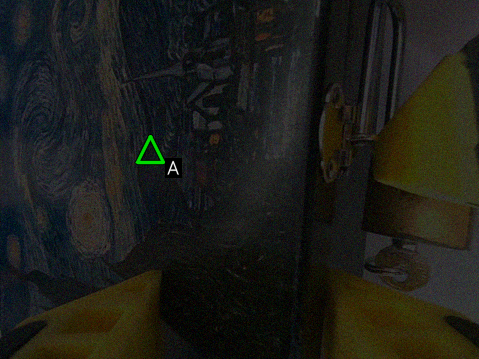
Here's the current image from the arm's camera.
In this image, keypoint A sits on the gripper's left.
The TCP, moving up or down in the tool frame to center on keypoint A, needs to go 42mm up.
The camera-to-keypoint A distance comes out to 86mm.
